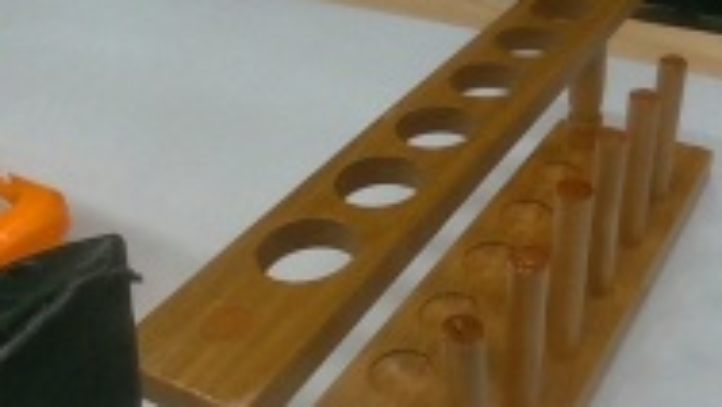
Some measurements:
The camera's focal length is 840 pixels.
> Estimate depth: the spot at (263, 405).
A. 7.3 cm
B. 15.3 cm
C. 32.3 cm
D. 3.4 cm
B.
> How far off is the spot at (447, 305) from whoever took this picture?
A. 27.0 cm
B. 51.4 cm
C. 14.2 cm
A.
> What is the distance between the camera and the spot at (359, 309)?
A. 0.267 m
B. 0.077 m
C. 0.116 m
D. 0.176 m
D.
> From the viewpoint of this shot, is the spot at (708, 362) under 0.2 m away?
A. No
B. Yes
A.
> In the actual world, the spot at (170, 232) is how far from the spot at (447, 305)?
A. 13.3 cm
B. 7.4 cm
A.
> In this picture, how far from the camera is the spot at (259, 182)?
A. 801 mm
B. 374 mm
B.
